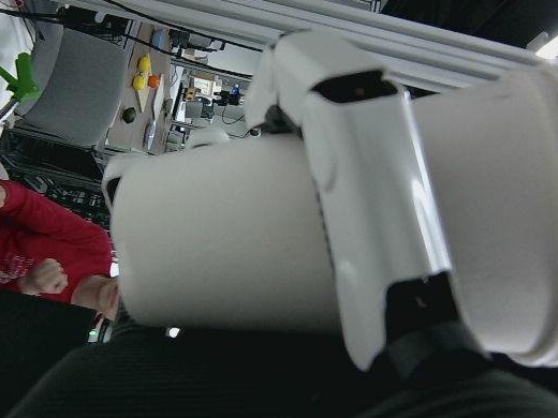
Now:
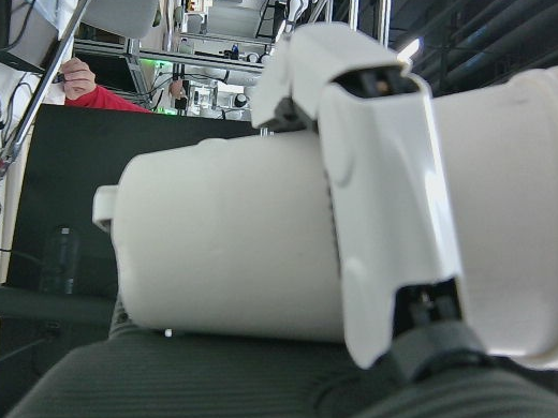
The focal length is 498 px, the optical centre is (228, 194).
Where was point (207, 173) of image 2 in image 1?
moved
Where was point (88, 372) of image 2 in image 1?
on the gripper
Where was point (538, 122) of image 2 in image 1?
moved
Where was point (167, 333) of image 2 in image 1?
moved
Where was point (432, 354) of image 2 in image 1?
on the gripper
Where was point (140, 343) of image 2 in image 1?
on the gripper
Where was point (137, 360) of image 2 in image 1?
on the gripper
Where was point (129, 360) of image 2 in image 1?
on the gripper
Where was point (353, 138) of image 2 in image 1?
moved
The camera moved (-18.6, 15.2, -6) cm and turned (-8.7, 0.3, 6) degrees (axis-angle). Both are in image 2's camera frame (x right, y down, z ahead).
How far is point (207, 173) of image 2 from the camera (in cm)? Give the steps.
Match in image 1: it moved, so can't triangulate
Depth: about 11.3 cm
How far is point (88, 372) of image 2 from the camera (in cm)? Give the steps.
Match in image 1: it moves with the camera, so can't triangulate
Depth: about 9.5 cm
